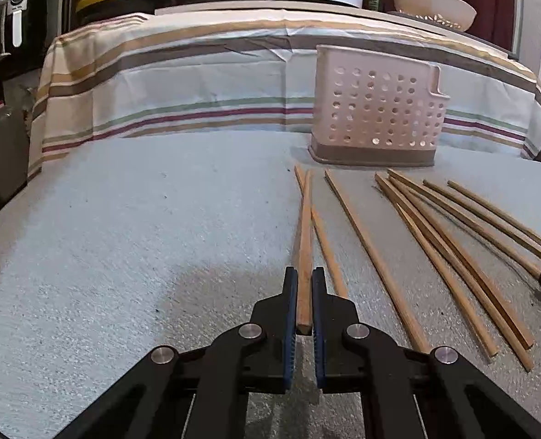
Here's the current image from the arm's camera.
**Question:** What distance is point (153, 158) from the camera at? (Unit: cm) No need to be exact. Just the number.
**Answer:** 35

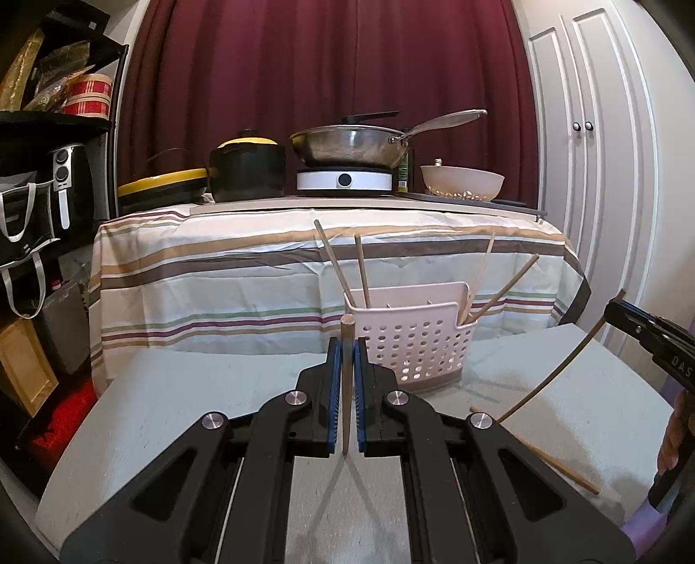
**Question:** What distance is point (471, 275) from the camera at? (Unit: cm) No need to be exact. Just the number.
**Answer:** 53

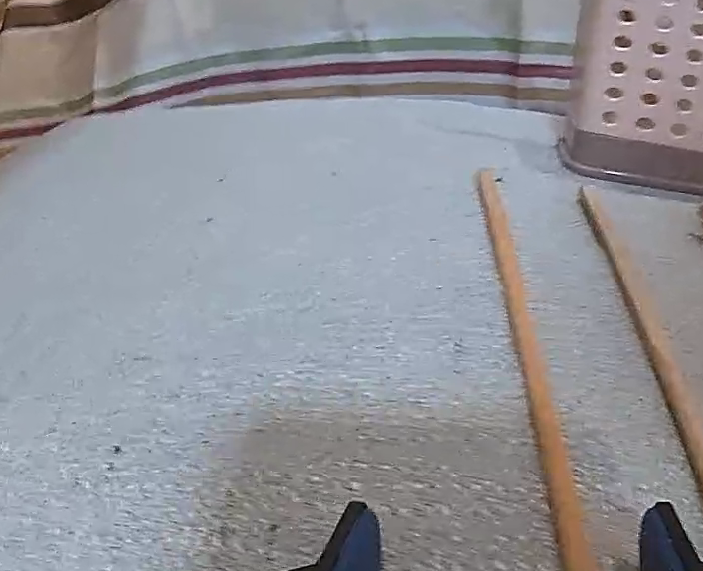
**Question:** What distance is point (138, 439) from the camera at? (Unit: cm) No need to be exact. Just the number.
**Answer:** 15

